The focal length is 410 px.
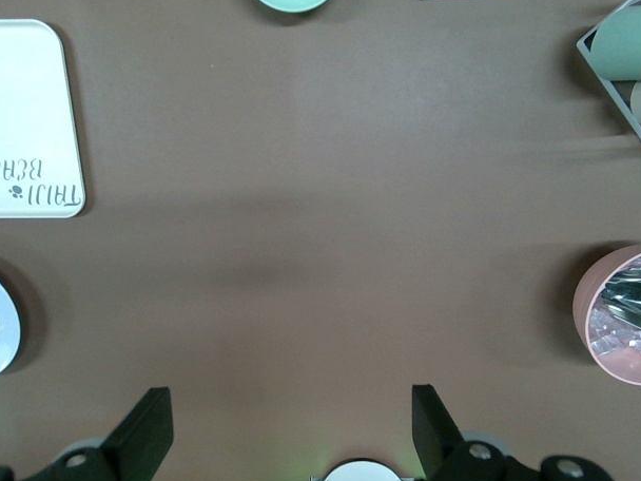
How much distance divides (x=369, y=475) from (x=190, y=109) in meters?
0.64

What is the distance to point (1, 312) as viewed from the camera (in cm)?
62.8

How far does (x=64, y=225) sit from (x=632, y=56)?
2.560 feet

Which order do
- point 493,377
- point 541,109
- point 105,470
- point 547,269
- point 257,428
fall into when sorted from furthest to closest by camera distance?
point 257,428, point 493,377, point 547,269, point 541,109, point 105,470

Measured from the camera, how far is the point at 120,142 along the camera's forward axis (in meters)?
0.58

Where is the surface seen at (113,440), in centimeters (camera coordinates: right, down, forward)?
(-5.8, 5.6, 11.4)

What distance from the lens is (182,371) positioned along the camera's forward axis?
0.67 metres

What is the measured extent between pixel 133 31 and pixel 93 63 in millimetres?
73

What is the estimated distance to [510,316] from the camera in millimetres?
620

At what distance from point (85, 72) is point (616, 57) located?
2.215ft

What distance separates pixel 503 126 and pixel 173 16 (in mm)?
465

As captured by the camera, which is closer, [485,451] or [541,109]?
[485,451]

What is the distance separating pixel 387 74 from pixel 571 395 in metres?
0.57

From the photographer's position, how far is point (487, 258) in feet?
1.97

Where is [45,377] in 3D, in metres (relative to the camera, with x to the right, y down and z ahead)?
(-0.464, 0.231, 0.680)

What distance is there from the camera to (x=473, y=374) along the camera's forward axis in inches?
25.45

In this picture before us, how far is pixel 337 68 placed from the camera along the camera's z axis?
544mm

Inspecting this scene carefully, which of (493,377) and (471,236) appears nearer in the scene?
(471,236)

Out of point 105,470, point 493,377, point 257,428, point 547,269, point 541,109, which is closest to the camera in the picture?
point 105,470

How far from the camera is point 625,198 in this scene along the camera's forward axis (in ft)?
1.87

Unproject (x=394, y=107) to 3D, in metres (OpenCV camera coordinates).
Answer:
(0.101, -0.181, 0.553)

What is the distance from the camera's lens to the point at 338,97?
0.55 m

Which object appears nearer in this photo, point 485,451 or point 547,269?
point 485,451
